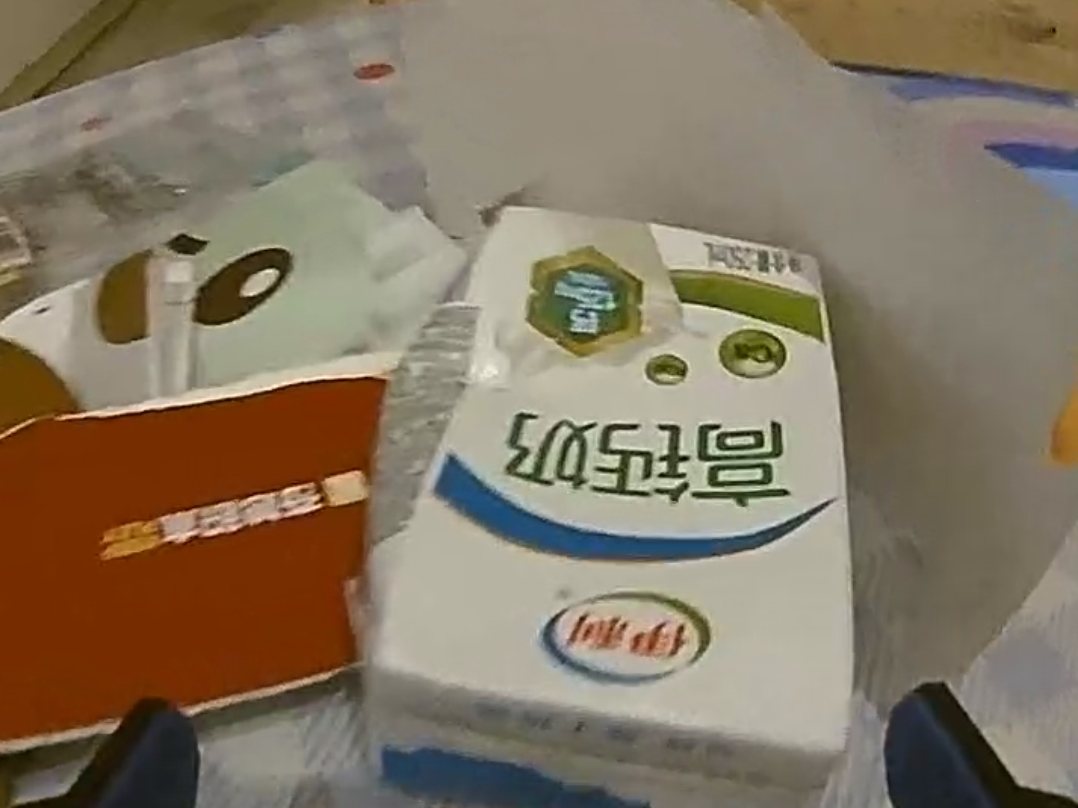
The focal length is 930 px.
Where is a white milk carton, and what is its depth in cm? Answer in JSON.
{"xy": [614, 590], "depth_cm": 12.5}
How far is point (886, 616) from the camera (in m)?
0.17
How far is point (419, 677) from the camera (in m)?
0.11
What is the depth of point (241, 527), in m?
0.17
